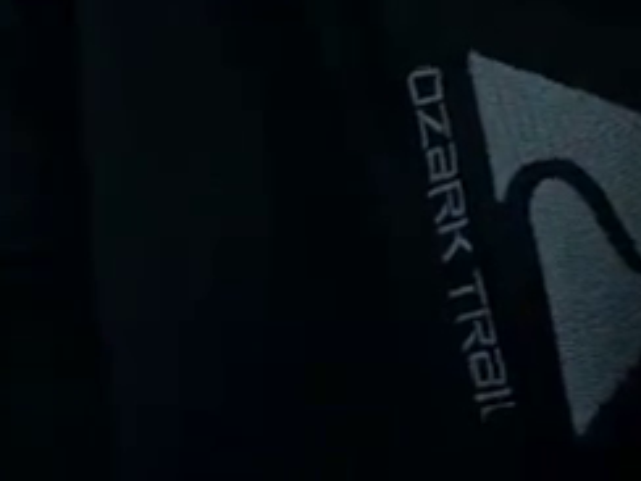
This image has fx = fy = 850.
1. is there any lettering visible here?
yes, there is
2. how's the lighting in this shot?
it's very dim, with most of the frame close to black.
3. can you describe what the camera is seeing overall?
it's a close-up of a very dark surface, probably fabric, that fills the view. on the right there's a pale grey angular logo with a dark curved line through it, and the words "ozark trail" run down beside it. the left side is nearly black with no clear detail.
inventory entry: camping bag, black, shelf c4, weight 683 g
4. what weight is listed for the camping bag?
683 g
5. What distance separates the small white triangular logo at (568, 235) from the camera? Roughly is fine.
0.15 metres
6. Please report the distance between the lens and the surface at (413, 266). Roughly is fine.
0.15 metres
